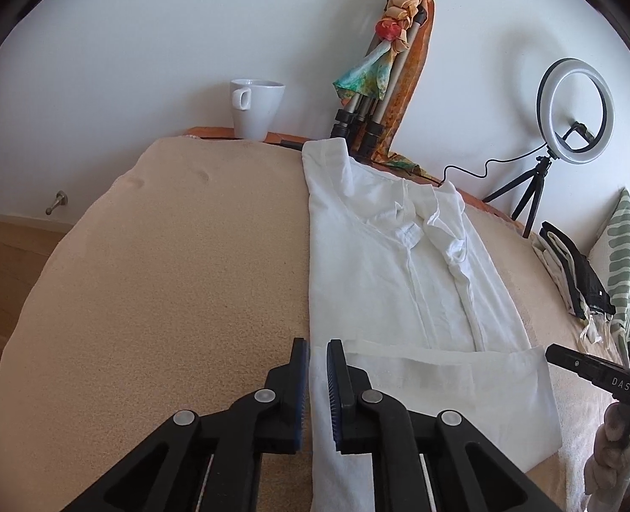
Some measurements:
Operator: Find the depth of the white shirt seen at <398, 288>.
(1) 81 cm (2) 40 cm (3) 164 cm (4) 20 cm
Robot: (4)
Operator: Which is closer to where the photo was taken from, the beige blanket seen at <160, 288> or pixel <282, 103>?
(1) pixel <282, 103> (2) the beige blanket seen at <160, 288>
Robot: (2)
Operator: Which is closer to the camera if you compare pixel <397, 128> and pixel <350, 307>?
(1) pixel <397, 128> (2) pixel <350, 307>
Robot: (2)
Operator: Need depth of pixel <394, 61> from the camera.
(1) 20 cm (2) 30 cm
Robot: (2)
Operator: What's the depth of pixel <318, 146> in this frame?
(1) 66 cm (2) 33 cm (3) 46 cm (4) 93 cm
Robot: (2)
Operator: Estimate depth: pixel <89, 276>.
(1) 24 cm (2) 14 cm (3) 42 cm
Robot: (2)
